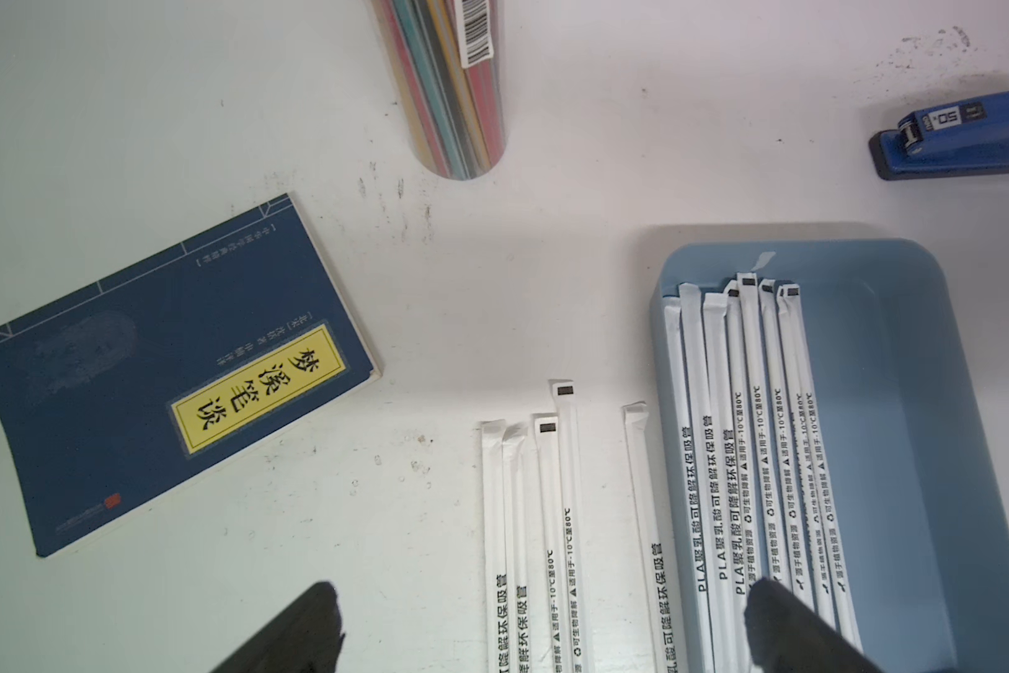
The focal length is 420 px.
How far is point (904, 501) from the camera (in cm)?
26.9
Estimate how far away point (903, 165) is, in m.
0.31
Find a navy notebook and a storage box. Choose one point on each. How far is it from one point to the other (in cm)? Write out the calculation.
Navy notebook: at (170, 363), depth ~ 23.9 cm
Storage box: at (947, 637), depth ~ 25.4 cm
Offset across the image ~ 48.7 cm
Depth offset = 25.4 - 23.9 = 1.5 cm
Total distance = sqrt(offset across the image**2 + depth offset**2) = sqrt(48.7**2 + 1.5**2) = 48.7 cm
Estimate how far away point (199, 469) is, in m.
0.23
